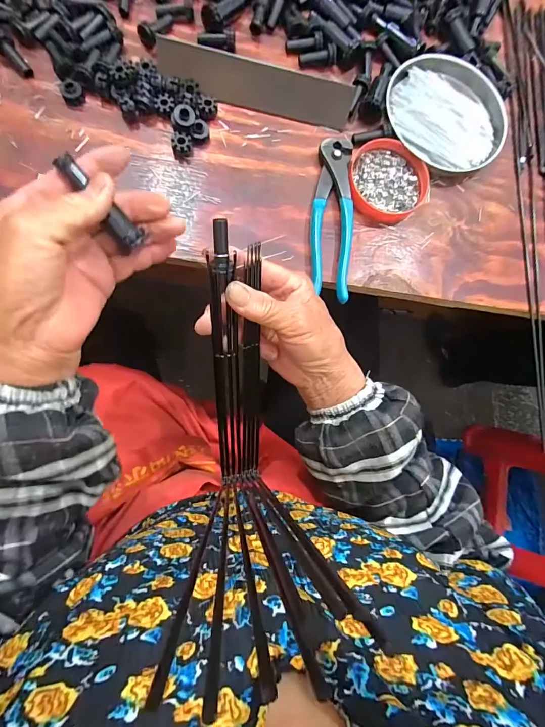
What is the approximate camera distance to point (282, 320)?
26.3cm

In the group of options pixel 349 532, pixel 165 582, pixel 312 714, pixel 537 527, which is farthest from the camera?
pixel 537 527

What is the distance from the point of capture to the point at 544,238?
15.40 inches

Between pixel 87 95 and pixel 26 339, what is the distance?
0.278 m

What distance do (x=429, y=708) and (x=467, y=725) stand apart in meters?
0.014

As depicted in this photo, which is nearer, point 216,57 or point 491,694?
point 491,694

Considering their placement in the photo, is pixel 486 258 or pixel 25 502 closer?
pixel 25 502

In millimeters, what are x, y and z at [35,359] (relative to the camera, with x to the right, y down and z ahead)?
(-138, -2, 207)

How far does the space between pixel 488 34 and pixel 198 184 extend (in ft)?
1.335

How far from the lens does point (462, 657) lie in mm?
172

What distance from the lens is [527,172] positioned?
401 mm

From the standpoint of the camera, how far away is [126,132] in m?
0.342

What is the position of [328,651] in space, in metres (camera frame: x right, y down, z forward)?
(0.026, 0.133, 0.165)

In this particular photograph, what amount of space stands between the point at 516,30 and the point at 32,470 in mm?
668

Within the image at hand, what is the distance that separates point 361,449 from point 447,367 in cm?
94.4

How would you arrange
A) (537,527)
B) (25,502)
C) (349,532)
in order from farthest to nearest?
(537,527) > (349,532) > (25,502)

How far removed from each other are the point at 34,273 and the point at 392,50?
1.400 feet

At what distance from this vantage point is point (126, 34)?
351 millimetres

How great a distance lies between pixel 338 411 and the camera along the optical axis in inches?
11.98

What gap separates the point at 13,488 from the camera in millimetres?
218

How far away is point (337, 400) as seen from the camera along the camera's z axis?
0.304 meters

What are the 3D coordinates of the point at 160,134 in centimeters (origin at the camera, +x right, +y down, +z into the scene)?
(-10.8, -22.1, 34.6)

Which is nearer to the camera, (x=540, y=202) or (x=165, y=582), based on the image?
(x=165, y=582)
